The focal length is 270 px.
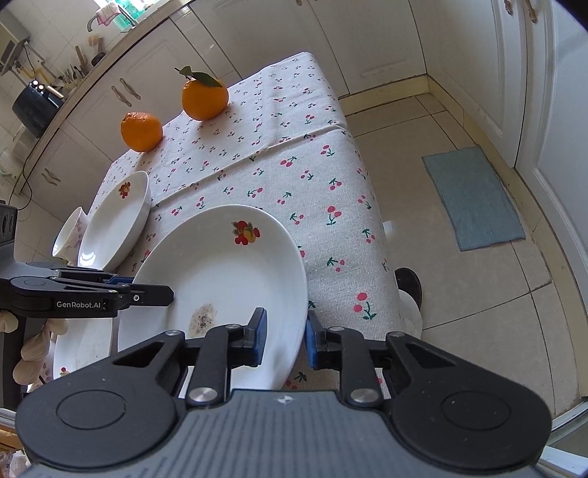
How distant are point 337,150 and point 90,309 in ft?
0.810

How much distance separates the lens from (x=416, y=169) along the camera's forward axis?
0.841 m

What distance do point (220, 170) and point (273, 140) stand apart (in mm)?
72

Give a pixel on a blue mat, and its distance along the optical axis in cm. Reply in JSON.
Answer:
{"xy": [474, 197], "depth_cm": 69.5}

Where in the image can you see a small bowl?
(68,235)

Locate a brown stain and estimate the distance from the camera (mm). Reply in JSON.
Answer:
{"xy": [202, 319], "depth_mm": 212}

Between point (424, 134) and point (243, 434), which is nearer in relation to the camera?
point (243, 434)

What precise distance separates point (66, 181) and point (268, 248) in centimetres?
178.6

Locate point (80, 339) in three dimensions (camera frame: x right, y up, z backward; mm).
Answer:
(-287, -120, -290)

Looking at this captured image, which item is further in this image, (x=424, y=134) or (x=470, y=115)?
(x=424, y=134)

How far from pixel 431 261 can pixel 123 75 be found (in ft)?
4.465

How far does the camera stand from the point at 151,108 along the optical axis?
1.014 metres

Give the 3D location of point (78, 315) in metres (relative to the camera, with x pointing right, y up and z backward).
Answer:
(-0.137, -0.042, -0.141)

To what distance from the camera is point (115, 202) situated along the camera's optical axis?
1.307 ft

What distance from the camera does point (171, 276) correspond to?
242 millimetres

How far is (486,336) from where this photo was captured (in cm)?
52.9

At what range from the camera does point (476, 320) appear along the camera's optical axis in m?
0.560

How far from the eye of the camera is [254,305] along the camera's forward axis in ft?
0.642

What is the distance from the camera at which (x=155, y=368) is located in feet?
0.209

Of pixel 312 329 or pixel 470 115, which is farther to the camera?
pixel 470 115
